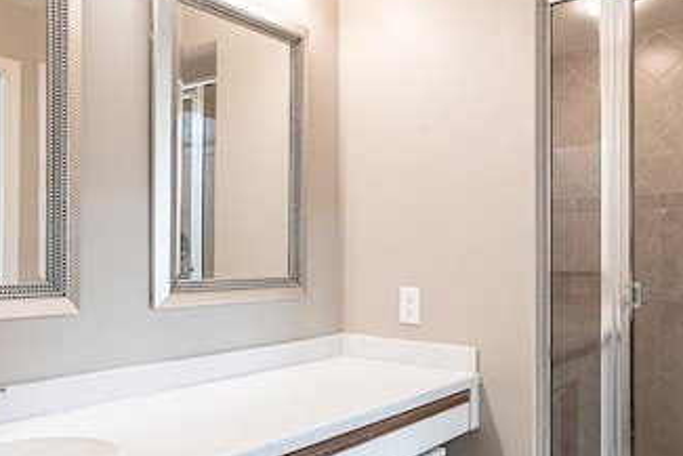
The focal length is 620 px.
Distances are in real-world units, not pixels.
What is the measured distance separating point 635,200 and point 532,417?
28.5 inches

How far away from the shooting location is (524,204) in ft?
6.11

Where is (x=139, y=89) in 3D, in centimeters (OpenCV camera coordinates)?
(-52, -36, 166)

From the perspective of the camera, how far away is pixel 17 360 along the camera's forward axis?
4.51 ft

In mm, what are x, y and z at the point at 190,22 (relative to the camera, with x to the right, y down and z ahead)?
(-421, -567, 1798)

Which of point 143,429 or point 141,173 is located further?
point 141,173

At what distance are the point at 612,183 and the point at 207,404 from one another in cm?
133

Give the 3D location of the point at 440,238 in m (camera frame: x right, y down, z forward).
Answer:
(0.32, 0.04, 2.03)

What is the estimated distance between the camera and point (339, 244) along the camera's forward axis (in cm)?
227

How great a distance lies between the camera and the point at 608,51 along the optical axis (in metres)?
1.90

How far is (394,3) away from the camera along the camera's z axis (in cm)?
219

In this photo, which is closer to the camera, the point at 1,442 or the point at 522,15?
the point at 1,442

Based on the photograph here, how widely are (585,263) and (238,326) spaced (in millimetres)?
1083

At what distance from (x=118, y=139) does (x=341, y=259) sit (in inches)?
36.8

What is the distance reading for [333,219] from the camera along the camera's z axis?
2.25 meters

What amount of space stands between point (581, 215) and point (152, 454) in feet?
4.66

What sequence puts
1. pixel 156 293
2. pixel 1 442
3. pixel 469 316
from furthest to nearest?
pixel 469 316
pixel 156 293
pixel 1 442

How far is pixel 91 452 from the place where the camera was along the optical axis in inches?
48.2

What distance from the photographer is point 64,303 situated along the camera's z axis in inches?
57.4

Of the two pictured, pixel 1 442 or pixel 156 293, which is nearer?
pixel 1 442

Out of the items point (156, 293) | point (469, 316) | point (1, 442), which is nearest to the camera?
point (1, 442)

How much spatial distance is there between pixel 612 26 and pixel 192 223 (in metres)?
1.36

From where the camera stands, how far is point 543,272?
1.88 meters
